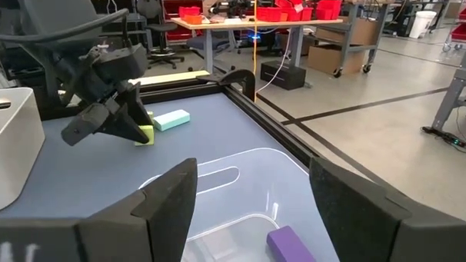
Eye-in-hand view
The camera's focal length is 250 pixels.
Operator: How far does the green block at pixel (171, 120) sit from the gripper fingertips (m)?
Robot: I'd put it at 0.345 m.
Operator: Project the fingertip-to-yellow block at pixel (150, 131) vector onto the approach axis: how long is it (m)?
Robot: 0.268 m along the approach axis.
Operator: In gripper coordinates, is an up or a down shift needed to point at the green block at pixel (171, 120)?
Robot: Shift down.
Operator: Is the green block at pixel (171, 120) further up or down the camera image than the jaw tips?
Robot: In the camera image, the green block at pixel (171, 120) appears further up.
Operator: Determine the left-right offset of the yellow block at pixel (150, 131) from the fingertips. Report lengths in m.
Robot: 0.135 m left.
